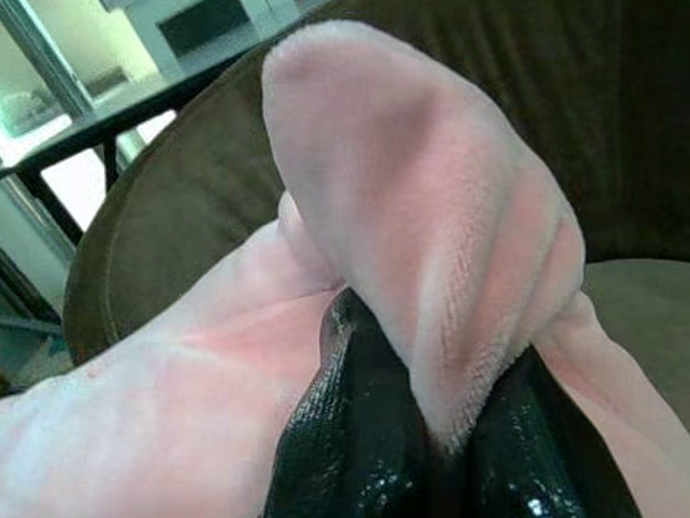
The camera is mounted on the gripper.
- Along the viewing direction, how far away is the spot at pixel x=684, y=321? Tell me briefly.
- 0.518 m.
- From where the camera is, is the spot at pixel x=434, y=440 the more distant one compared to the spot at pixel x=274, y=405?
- No
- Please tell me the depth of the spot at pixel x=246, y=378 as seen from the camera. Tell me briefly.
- About 0.114 m from the camera.
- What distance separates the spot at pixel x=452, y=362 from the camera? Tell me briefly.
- Looks like 0.063 m.
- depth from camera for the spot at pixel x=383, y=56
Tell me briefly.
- It's about 0.070 m away.
